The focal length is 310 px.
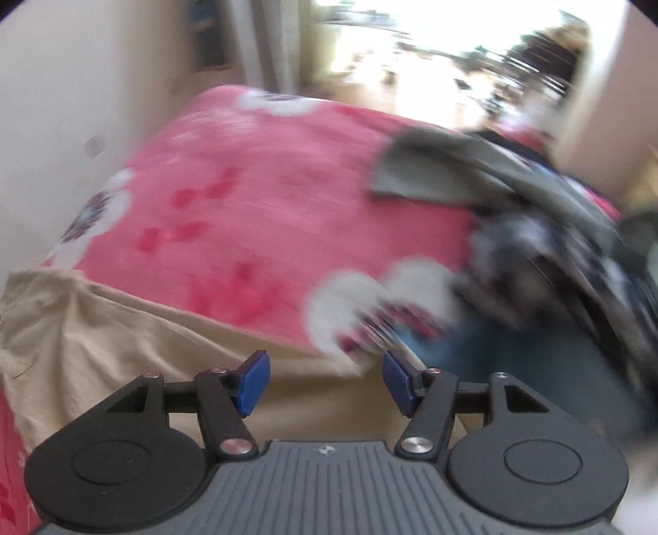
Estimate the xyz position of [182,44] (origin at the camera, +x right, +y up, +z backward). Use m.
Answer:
(-0.727, 1.130, -1.121)

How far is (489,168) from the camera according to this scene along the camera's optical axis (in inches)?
16.19

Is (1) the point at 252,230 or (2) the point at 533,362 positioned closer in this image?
(2) the point at 533,362

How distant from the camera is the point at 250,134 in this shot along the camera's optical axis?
21.44 inches

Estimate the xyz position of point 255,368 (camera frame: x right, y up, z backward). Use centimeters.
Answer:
(-2.7, -3.7, -10.8)

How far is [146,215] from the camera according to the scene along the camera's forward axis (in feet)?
1.422

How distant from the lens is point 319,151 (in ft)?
1.673

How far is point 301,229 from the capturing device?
0.411 m

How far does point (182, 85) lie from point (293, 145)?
1256 millimetres

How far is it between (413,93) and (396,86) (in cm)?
14.4

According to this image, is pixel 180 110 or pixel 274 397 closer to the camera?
pixel 274 397

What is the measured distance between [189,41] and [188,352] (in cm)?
160.4

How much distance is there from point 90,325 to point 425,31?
2.400 metres

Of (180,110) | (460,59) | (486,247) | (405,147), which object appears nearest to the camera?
(486,247)

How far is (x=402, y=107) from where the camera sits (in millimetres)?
1760

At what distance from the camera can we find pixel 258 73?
4.320ft

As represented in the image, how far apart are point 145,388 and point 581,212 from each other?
20.25 inches

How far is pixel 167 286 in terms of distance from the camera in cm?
35.8

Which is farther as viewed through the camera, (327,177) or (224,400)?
(327,177)

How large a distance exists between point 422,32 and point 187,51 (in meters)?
1.544

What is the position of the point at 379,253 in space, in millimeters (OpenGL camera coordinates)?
(64, 18, -388)

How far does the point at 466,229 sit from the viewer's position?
1.343ft

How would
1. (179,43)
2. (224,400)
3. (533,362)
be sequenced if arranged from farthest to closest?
(179,43) → (533,362) → (224,400)
